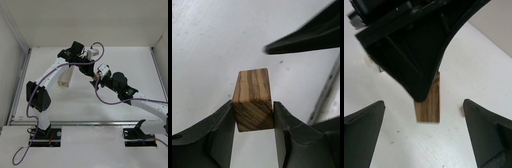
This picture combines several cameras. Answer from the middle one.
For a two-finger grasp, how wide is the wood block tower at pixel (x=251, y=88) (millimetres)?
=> ~29mm
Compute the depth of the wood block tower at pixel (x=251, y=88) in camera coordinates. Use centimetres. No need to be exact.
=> ~14cm
